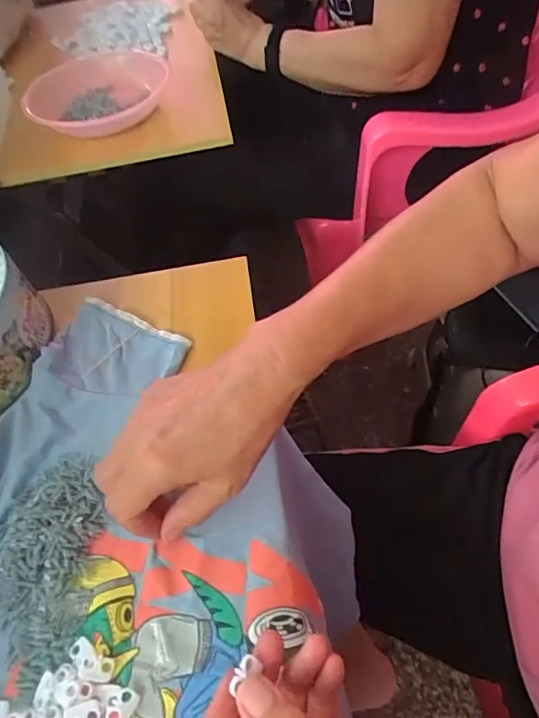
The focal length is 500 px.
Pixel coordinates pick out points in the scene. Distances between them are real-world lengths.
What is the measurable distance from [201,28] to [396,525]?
2.458 feet

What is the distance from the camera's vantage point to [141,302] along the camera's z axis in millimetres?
470

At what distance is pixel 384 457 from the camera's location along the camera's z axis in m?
0.466

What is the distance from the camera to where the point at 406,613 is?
436 mm

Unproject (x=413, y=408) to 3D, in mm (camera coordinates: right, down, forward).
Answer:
(256, 88, 888)

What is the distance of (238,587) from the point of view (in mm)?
305

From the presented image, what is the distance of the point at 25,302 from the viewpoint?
409 millimetres

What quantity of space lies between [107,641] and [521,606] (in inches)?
10.21

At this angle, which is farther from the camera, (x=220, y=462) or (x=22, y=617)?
(x=22, y=617)

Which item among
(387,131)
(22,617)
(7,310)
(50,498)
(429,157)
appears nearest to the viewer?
(22,617)

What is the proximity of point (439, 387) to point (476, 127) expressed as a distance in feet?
1.171

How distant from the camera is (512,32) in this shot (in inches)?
25.22

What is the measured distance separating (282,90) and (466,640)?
2.397 ft

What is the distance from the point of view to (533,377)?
1.380 feet

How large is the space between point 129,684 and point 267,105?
745 millimetres

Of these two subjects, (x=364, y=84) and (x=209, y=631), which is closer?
(x=209, y=631)

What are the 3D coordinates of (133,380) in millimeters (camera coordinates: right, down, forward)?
(-110, 17, 405)

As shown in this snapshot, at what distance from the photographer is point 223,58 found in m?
0.757

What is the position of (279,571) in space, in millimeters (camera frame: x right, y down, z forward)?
(6, 129, 303)

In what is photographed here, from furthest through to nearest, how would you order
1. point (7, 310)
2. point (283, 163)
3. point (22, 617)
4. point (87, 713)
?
point (283, 163) → point (7, 310) → point (22, 617) → point (87, 713)

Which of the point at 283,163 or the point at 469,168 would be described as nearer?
the point at 469,168

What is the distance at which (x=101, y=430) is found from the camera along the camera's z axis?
381mm

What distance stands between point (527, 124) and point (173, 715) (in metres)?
0.723
